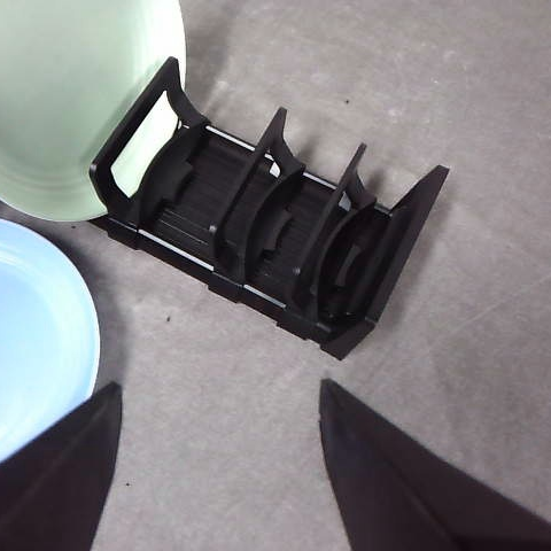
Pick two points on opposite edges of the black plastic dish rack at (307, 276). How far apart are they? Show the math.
True span ~ 18.1 cm
Edge pixels: (115, 131), (402, 268)
Apparent span = sqrt((402 - 115)**2 + (268 - 131)**2) = 318 px
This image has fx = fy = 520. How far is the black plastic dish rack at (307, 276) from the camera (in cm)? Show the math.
Distance = focal length * true span / apparent span = 520 * 18.1 / 318 = 29.6 cm
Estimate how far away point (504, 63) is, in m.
0.454
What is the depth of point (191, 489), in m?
0.320
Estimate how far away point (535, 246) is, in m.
0.388
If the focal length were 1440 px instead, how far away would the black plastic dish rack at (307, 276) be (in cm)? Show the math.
Distance = focal length * true span / apparent span = 1440 * 18.1 / 318 = 82.0 cm
